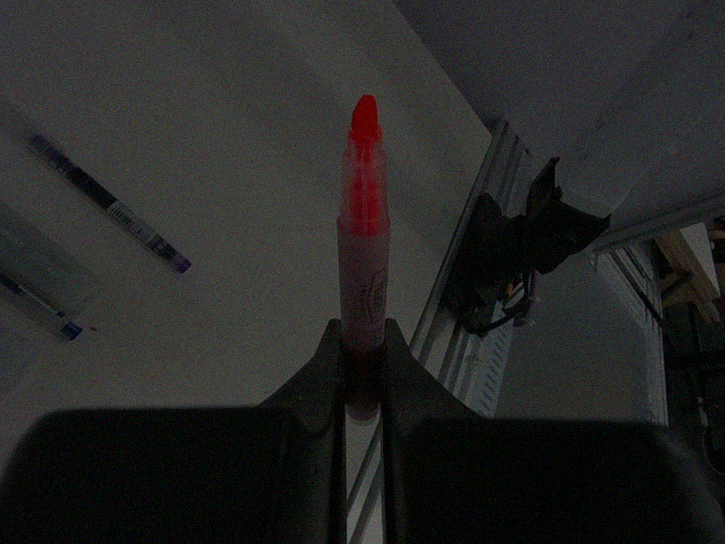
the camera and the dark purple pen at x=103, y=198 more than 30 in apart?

no

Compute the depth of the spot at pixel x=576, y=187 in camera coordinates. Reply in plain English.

Along the camera's viewing axis, the spot at pixel x=576, y=187 is 15 in out.

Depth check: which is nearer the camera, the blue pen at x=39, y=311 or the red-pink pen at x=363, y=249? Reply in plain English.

Of the blue pen at x=39, y=311 and the red-pink pen at x=363, y=249, the one in front from the camera's view is the red-pink pen.

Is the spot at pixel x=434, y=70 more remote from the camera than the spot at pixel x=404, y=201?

yes

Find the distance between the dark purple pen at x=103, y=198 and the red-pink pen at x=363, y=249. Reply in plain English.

The direct distance between the dark purple pen at x=103, y=198 and the red-pink pen at x=363, y=249 works out to 9 in.

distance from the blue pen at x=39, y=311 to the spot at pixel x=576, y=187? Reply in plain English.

The blue pen at x=39, y=311 and the spot at pixel x=576, y=187 sit about 16 in from each other.

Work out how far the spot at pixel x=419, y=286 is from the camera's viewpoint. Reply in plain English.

Measured from the camera, the spot at pixel x=419, y=286 is 18 in away.

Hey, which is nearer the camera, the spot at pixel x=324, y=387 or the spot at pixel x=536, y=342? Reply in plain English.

Of the two, the spot at pixel x=324, y=387 and the spot at pixel x=536, y=342, the one nearest the camera is the spot at pixel x=324, y=387.

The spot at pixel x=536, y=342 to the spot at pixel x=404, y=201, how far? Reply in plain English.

A string stretched from the spot at pixel x=536, y=342 to the spot at pixel x=404, y=201 would measure 10 in.

